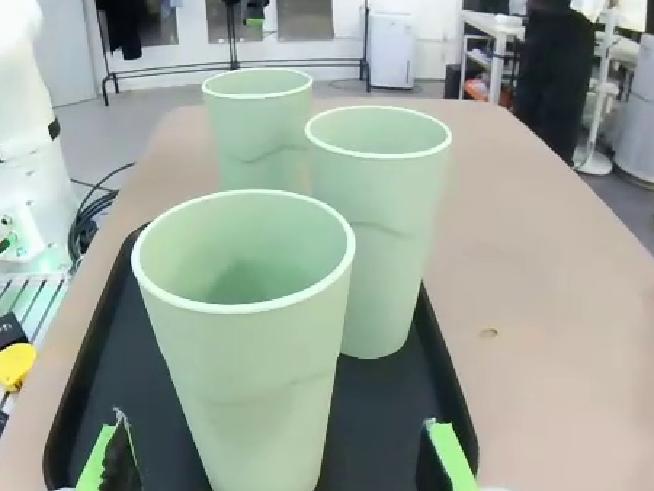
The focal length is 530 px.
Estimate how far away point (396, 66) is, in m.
3.553
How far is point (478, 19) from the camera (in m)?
2.724
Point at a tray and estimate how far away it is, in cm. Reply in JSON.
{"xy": [92, 408], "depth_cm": 33.7}
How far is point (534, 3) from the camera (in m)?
1.774
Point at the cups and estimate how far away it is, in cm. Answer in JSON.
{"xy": [247, 349], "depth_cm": 18.3}
